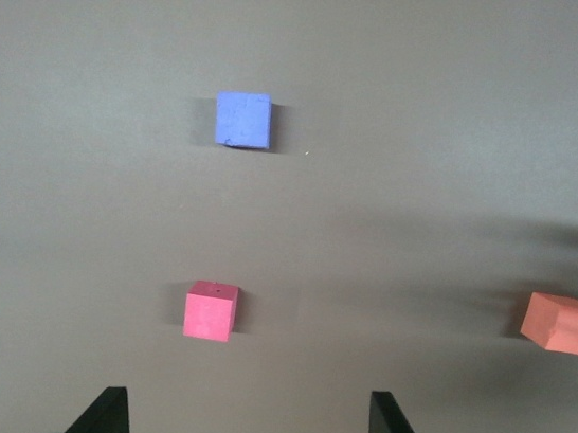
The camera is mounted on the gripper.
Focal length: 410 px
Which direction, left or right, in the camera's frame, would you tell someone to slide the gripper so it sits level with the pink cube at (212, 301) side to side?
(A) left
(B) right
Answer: A
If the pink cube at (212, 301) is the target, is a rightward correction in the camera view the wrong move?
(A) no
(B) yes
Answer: B
